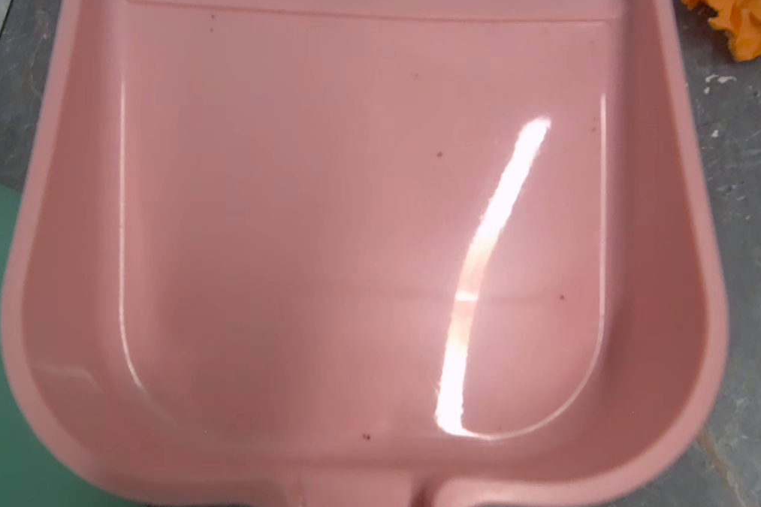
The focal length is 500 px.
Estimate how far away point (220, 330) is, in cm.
12.4
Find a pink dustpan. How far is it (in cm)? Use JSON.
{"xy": [363, 308], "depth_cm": 12.5}
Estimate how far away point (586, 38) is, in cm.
13.2
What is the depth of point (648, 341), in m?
0.111
